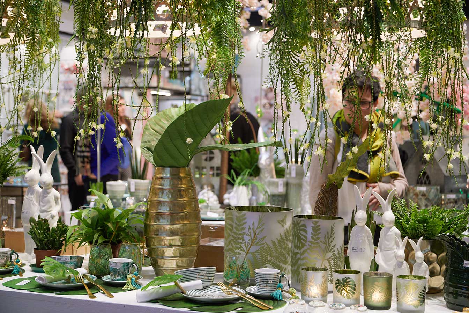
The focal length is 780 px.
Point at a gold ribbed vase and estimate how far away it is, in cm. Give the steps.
Location: (172, 220)
Endpoints: (171, 273), (174, 167)
Size in pixels = sqrt((174 - 171)**2 + (273 - 167)**2) = 106 px
Physical size ~ 35.0 cm
Depth = focal length * physical size / size in pixels = 780 * 35.0 / 106 = 257.5 cm
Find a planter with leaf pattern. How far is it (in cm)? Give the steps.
Location: (259, 235)
Endpoints: (224, 214), (290, 255)
Size in pixels = sqrt((290 - 224)**2 + (255 - 214)**2) = 78 px
Physical size ~ 25.0 cm
Depth = focal length * physical size / size in pixels = 780 * 25.0 / 78 = 250.0 cm
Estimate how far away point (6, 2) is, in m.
2.73
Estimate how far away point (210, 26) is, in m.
2.39
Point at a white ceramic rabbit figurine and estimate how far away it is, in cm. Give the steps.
Location: (31, 201)
Endpoints: (27, 258), (41, 145)
Size in pixels = sqrt((41 - 27)**2 + (258 - 145)**2) = 114 px
Physical size ~ 42.2 cm
Depth = focal length * physical size / size in pixels = 780 * 42.2 / 114 = 288.7 cm
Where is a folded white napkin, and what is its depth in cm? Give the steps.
Location: (166, 291)
Endpoints: (137, 297), (201, 283)
Size in pixels = sqrt((201 - 137)**2 + (297 - 283)**2) = 66 px
Physical size ~ 20.2 cm
Depth = focal length * physical size / size in pixels = 780 * 20.2 / 66 = 238.7 cm
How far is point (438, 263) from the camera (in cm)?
246.0
